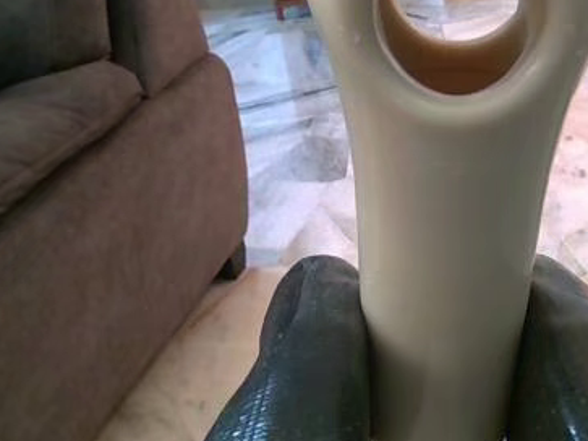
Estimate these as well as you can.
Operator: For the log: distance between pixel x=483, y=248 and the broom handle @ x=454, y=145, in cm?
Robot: roughly 1.3 centimetres
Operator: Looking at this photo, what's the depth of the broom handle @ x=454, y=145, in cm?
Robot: roughly 6.1 centimetres
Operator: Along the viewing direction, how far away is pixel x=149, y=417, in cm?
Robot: roughly 111.7 centimetres
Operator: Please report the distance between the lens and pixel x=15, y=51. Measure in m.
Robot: roughly 0.925 metres
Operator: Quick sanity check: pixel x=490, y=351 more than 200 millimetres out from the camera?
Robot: nope
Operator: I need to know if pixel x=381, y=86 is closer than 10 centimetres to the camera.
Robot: yep
